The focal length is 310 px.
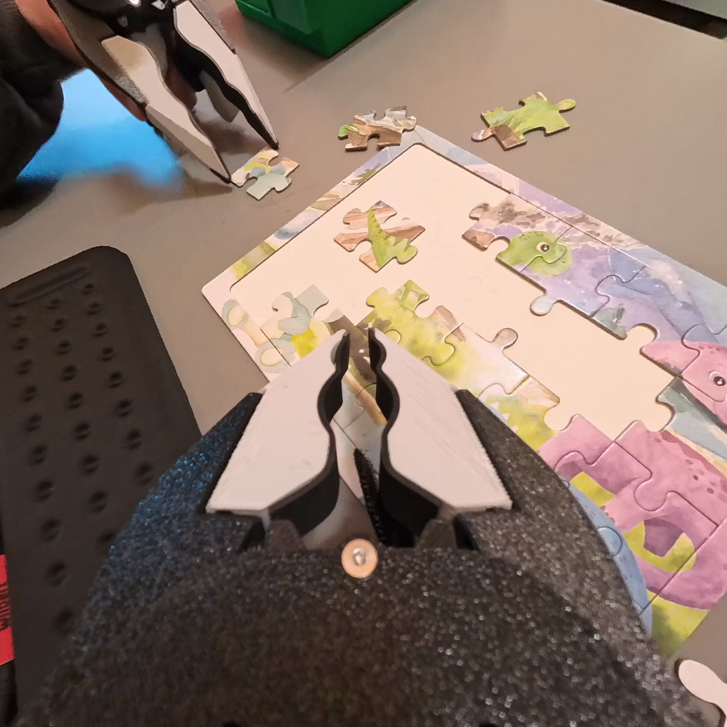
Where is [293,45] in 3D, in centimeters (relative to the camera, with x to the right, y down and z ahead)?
(-7.5, -34.3, 32.9)

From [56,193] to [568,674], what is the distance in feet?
1.562

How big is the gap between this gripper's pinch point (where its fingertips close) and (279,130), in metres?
0.247

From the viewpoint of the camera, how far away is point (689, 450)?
0.452 feet

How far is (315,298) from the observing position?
0.205 meters

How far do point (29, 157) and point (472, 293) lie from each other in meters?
0.411

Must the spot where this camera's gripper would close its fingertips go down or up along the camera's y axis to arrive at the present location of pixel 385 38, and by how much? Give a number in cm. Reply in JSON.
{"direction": "up", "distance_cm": 30.7}

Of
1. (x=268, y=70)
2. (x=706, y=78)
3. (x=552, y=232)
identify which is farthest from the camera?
(x=268, y=70)

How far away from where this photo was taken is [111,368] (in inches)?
7.37

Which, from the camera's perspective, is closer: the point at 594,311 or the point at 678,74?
the point at 594,311

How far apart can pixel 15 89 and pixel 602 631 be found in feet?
1.531

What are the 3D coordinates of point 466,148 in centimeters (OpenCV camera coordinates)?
(7.8, -16.3, 23.1)

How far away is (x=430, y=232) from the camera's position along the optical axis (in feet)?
0.688

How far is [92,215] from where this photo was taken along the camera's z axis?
281 mm

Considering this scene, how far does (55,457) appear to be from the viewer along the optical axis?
16.6cm

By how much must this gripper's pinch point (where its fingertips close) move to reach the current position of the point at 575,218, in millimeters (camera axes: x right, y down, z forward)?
(134, -76, 40)

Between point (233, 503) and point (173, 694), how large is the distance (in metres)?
0.029

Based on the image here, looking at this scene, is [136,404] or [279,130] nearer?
[136,404]

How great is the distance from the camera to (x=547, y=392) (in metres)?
0.158

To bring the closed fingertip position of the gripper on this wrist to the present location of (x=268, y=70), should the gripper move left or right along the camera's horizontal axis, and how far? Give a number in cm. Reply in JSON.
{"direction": "left", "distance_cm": 9.8}

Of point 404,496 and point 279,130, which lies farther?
point 279,130

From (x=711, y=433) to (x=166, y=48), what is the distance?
435mm

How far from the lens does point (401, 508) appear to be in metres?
0.073

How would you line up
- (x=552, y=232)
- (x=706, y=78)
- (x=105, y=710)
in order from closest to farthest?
1. (x=105, y=710)
2. (x=552, y=232)
3. (x=706, y=78)

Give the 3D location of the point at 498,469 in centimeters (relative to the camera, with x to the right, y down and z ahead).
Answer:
(3.1, 2.5, 7.1)

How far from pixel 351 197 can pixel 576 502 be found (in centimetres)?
23.7

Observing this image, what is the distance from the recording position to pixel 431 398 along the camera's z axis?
93 mm
